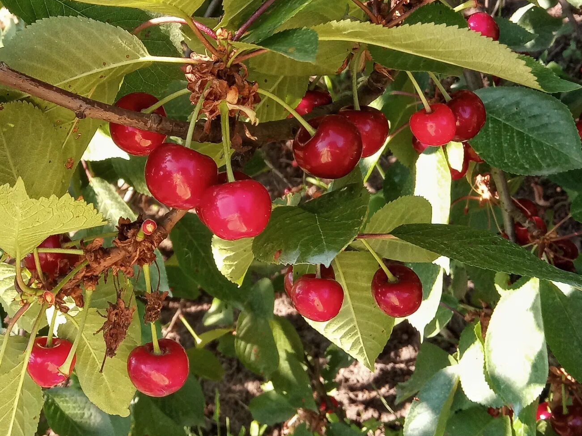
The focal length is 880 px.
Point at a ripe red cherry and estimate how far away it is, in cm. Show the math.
Position in the image: (235, 209)
Endpoints: (197, 214), (272, 205)
Size in the image = √((272 - 197)² + (214 - 205)²) = 76 px
True size ≈ 2.0 cm
Distance from the camera = focal length × true size / size in the image = 880 × 2.0 / 76 = 23.2 cm
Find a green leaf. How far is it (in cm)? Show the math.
Position in the image: (435, 46)
Endpoints: (315, 26), (534, 76)
Size in the image = √((534 - 315)² + (76 - 26)²) = 225 px
True size ≈ 5.7 cm
Distance from the camera = focal length × true size / size in the image = 880 × 5.7 / 225 = 22.3 cm
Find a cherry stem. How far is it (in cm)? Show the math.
Position in the image: (78, 333)
Endpoints: (64, 375), (91, 289)
Size in the image = √((91 - 64)² + (375 - 289)²) = 90 px
True size ≈ 2.8 cm
Distance from the camera = focal length × true size / size in the image = 880 × 2.8 / 90 = 27.4 cm
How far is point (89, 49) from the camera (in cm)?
24.3
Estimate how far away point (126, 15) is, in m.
0.275
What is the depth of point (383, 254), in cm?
32.0
